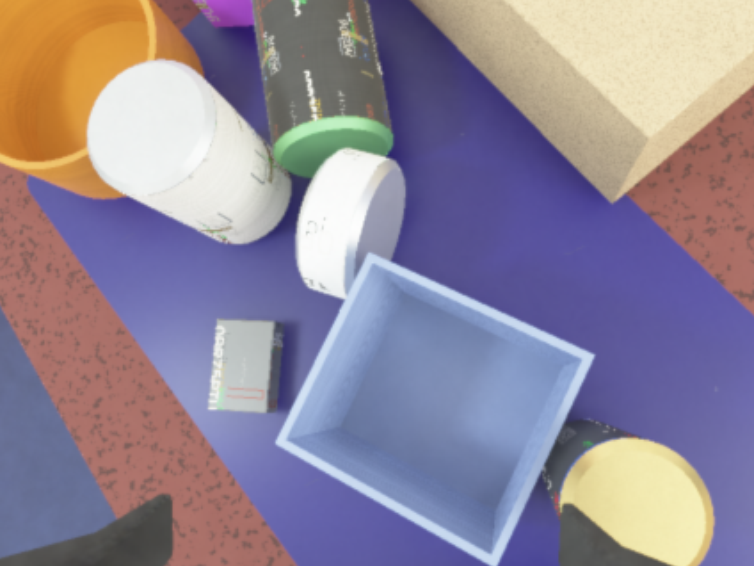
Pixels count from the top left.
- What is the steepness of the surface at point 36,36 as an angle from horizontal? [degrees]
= 88
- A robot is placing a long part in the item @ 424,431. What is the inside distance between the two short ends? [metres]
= 0.108
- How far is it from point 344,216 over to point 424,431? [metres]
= 0.143
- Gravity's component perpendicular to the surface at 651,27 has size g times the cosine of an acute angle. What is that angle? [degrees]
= 0
